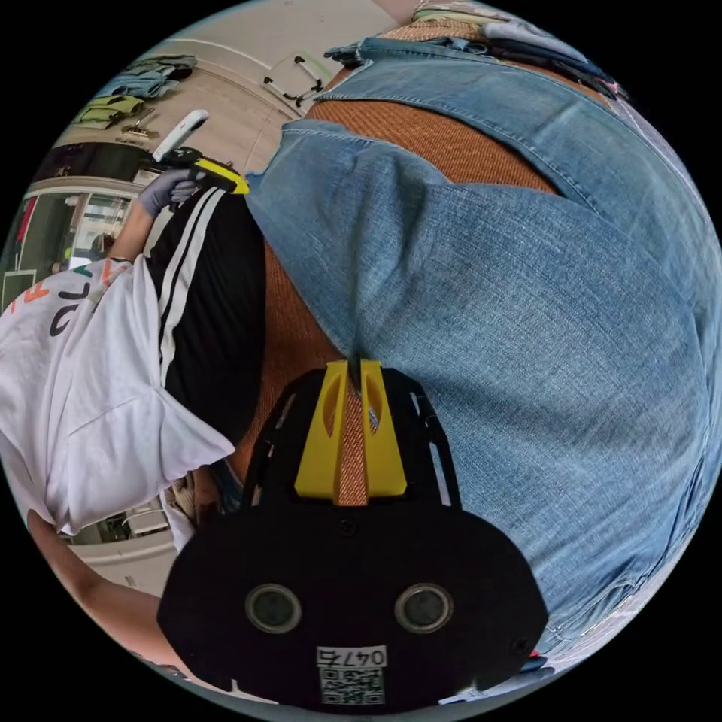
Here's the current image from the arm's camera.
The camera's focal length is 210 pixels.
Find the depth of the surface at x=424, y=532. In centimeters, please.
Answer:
The surface at x=424, y=532 sits 4.4cm from the camera.
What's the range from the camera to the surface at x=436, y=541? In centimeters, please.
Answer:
The z-distance from the camera to the surface at x=436, y=541 is 4.1cm.
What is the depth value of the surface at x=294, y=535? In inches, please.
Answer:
From the lens, the surface at x=294, y=535 is about 1.7in away.
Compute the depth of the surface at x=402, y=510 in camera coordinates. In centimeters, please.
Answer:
From the lens, the surface at x=402, y=510 is about 4.9cm away.
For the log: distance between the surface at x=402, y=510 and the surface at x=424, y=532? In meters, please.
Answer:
Between the surface at x=402, y=510 and the surface at x=424, y=532, the distance is 0.009m.
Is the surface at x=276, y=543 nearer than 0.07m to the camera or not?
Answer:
yes
